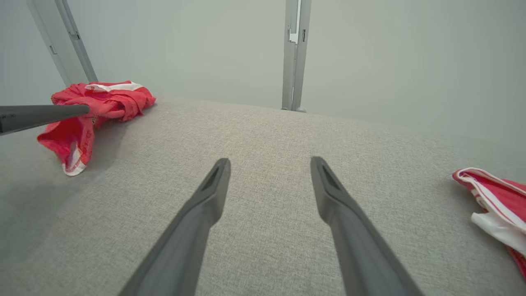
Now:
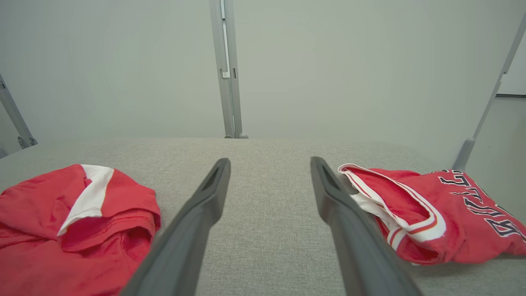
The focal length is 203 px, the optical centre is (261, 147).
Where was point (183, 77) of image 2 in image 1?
[246, 37]
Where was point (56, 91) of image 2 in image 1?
[123, 45]
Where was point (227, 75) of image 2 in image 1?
[295, 37]
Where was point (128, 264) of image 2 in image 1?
hidden
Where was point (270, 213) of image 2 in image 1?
hidden
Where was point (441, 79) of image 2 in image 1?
out of view
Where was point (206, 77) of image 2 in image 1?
[270, 39]
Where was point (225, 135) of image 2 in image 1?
[281, 107]
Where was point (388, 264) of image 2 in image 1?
on the gripper
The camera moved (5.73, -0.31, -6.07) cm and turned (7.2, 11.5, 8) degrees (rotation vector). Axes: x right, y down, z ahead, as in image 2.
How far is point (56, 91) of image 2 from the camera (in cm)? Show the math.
In image 1: (123, 45)
Lens distortion: too large to triangulate
Depth ≈ 82.0 cm
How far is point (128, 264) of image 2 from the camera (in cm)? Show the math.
In image 1: hidden, so can't triangulate
Depth ≈ 18.0 cm
